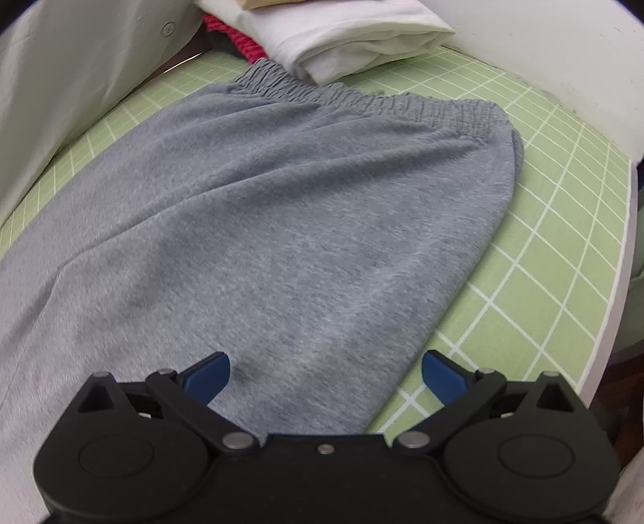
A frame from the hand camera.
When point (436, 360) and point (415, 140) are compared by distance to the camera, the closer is point (436, 360).
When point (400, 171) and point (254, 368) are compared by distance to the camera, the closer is point (254, 368).
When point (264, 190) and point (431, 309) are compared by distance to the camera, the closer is point (431, 309).
